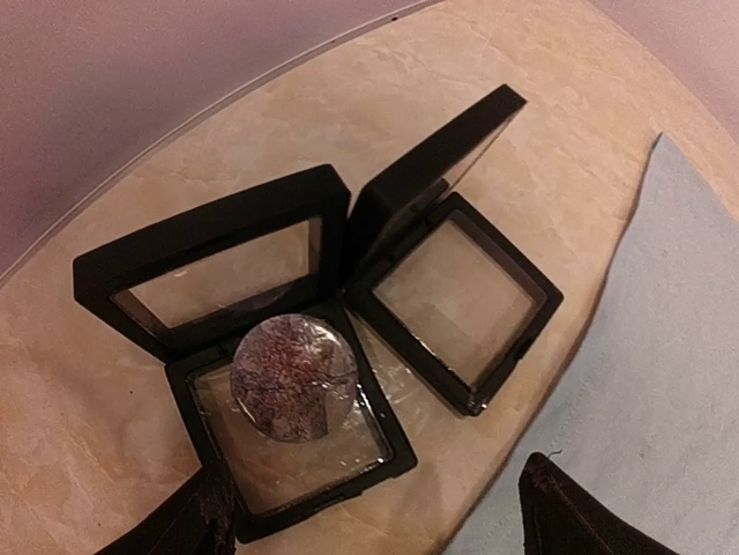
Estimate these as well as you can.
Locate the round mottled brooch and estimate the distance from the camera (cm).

<291, 375>, 13.3 centimeters

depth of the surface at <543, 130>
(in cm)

21.6 centimeters.

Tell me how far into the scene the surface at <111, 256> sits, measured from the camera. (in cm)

7.9 centimeters.

